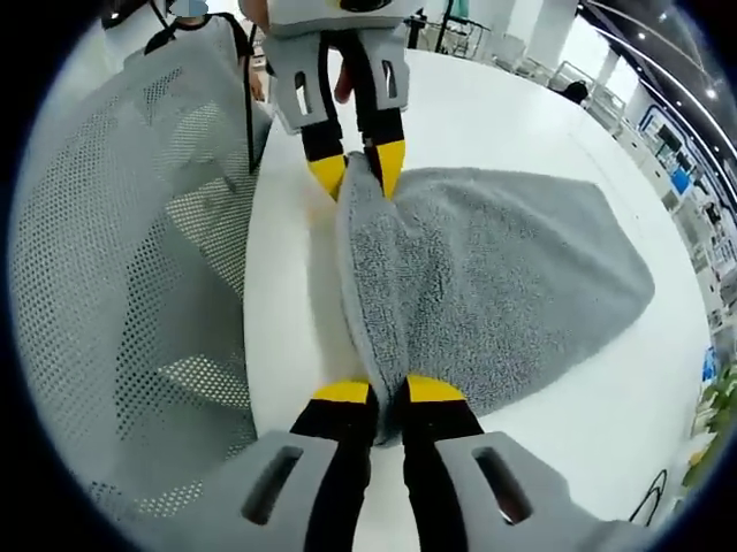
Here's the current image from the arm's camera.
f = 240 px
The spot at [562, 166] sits 26.8 cm from the camera.
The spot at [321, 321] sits 13.9 cm from the camera.
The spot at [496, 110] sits 32.0 cm from the camera.
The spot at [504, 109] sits 33.3 cm from the camera.
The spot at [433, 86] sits 33.3 cm from the camera.
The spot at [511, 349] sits 13.4 cm from the camera.
